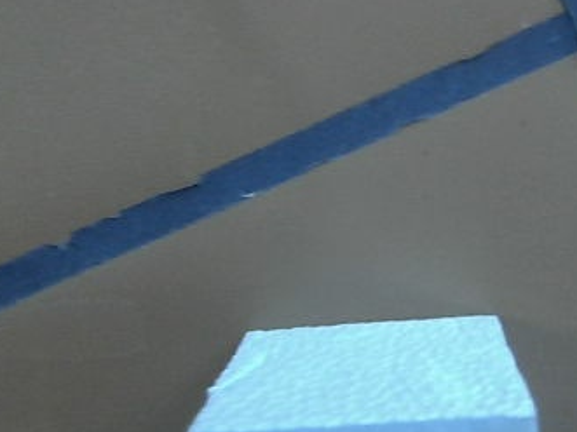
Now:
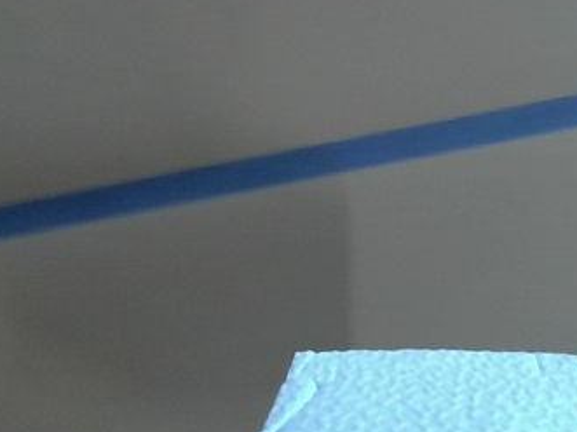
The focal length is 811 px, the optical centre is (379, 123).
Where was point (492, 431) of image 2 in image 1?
moved
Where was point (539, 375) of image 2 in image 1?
moved
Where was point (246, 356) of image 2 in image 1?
out of view
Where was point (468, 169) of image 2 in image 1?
out of view
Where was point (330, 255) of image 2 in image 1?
out of view
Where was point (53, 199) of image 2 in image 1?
out of view
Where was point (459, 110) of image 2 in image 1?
out of view
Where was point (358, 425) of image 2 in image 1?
moved
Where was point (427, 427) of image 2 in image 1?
moved
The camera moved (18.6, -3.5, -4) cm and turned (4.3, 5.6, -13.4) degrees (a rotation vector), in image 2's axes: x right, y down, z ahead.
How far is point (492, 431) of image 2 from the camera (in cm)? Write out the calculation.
Match in image 1: it moved, so can't triangulate
Depth by eye: about 13.9 cm
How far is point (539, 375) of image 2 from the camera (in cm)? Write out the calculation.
Match in image 1: it moved, so can't triangulate
Depth by eye: about 15.9 cm
